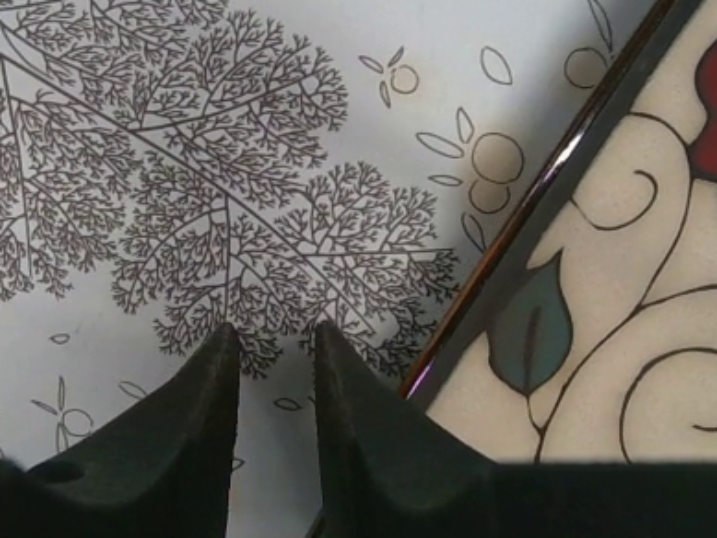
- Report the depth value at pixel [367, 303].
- 0.152 meters
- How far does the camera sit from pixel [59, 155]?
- 0.139 meters
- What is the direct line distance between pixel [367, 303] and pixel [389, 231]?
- 0.016 meters
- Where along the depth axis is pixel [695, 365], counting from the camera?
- 0.151 meters
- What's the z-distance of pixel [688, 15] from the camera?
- 0.126 meters
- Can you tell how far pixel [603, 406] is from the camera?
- 0.150 meters
